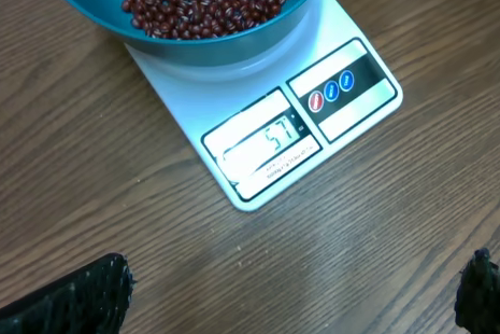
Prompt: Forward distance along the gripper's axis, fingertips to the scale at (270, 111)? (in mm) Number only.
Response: 166

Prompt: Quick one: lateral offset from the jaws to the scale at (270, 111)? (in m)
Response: left: 0.022

